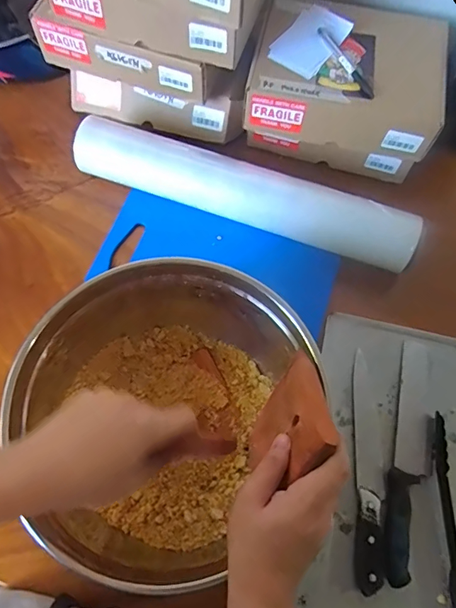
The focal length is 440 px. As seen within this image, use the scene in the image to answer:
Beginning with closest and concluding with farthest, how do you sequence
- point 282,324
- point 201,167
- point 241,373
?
point 282,324 < point 241,373 < point 201,167

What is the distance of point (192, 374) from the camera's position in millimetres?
554

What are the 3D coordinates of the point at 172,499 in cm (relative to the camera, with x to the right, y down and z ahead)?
(-6.1, 21.6, 47.9)

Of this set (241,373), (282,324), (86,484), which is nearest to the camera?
(86,484)

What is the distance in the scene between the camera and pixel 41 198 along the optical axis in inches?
27.04

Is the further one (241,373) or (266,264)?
(266,264)

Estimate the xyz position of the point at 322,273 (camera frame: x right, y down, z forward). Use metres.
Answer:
(0.137, -0.043, 0.639)

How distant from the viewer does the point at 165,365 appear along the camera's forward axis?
0.563 metres

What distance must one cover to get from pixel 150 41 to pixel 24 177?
11.09 inches

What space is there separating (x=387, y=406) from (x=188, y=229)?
378 millimetres

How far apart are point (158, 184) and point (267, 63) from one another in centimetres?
22.4

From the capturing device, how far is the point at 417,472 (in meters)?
0.542

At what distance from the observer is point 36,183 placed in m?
0.699

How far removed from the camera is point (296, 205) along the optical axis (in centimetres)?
64.1

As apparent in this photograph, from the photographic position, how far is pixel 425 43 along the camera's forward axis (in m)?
0.627

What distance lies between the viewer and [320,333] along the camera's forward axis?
620 mm

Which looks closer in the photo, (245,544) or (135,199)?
(245,544)

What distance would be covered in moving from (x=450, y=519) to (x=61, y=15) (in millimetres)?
827

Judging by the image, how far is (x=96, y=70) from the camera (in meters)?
0.684

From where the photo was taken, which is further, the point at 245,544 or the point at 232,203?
the point at 232,203

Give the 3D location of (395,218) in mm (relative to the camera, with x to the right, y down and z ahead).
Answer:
(228, -116, 605)

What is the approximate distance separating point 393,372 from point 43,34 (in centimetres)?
69.1

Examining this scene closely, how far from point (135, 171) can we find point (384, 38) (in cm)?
40.2
